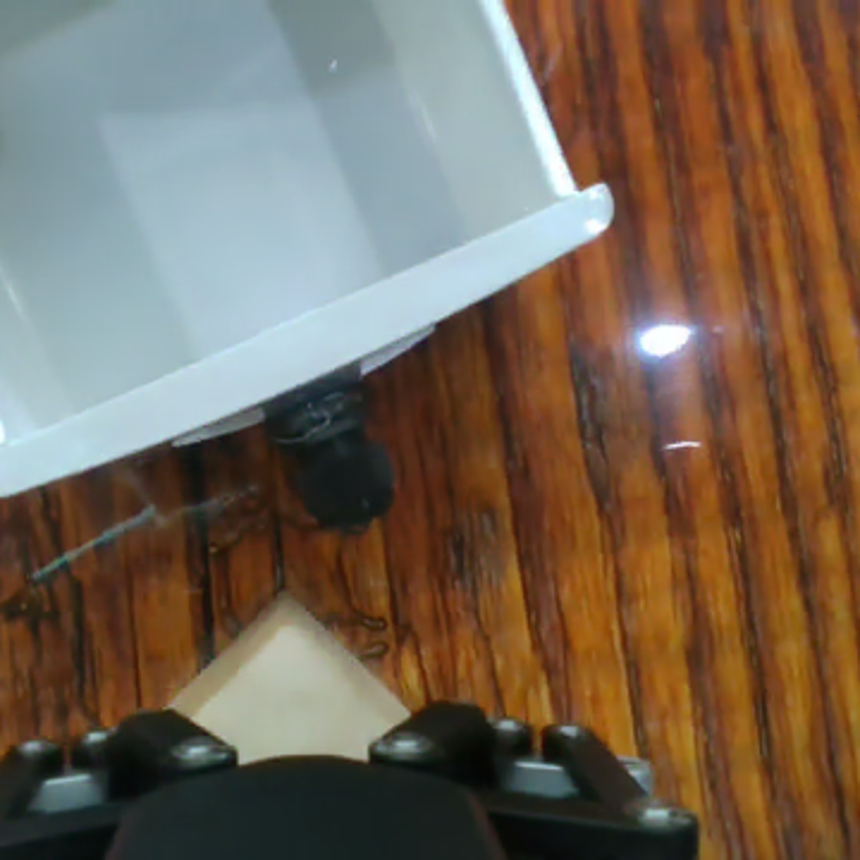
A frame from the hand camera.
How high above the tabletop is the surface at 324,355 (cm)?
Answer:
roughly 9.1 cm
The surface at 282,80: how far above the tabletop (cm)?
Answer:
roughly 0.0 cm
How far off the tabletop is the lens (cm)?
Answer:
roughly 35.2 cm
